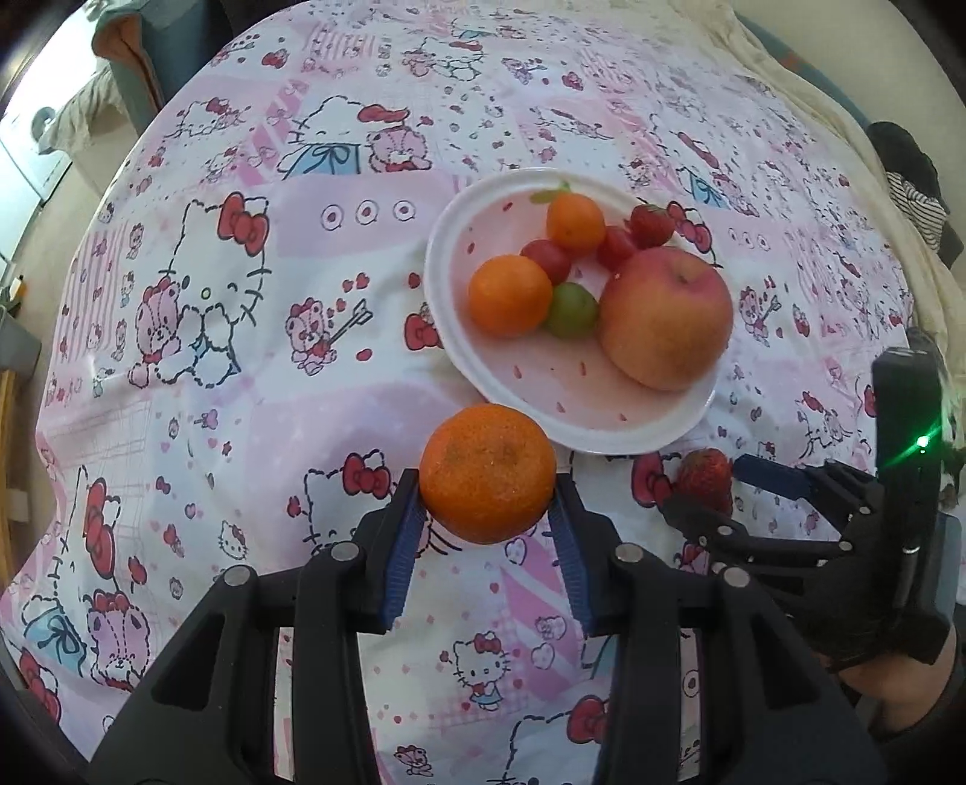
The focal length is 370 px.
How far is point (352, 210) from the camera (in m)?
0.202
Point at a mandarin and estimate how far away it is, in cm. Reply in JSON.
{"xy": [575, 219], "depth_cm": 20.5}
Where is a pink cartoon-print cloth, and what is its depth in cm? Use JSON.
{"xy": [249, 374], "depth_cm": 17.6}
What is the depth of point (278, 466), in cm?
14.5
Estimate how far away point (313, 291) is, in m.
0.193
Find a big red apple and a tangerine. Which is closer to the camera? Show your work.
Big red apple: pixel (665, 320), depth ≈ 16.2 cm
Tangerine: pixel (488, 467), depth ≈ 10.1 cm
Comparison: 10.1 < 16.2
Closer to the camera: tangerine
